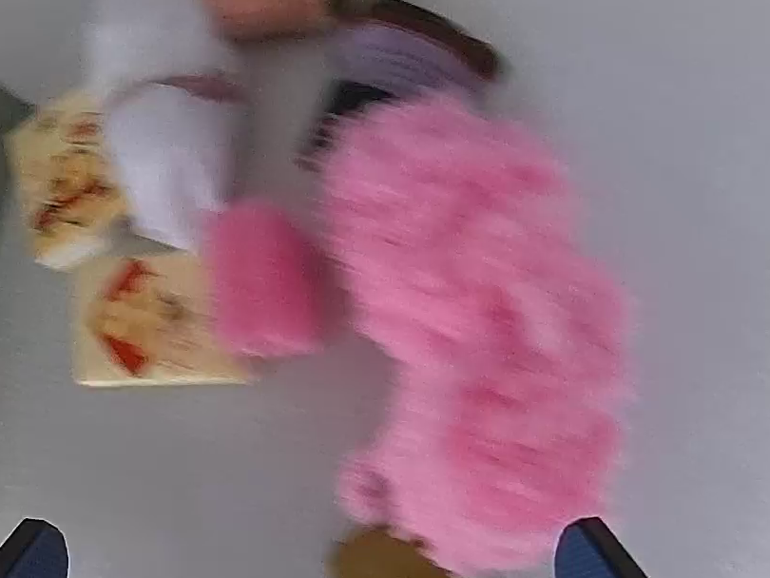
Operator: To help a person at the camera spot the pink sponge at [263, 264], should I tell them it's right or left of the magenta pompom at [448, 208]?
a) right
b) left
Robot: b
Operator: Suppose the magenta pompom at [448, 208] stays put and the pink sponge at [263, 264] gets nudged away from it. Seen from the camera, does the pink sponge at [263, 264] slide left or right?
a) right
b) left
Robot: b
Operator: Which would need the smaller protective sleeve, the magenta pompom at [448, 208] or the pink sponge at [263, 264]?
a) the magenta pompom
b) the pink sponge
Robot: b
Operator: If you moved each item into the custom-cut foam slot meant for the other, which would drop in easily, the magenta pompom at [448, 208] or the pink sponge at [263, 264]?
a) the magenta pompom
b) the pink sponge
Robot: b
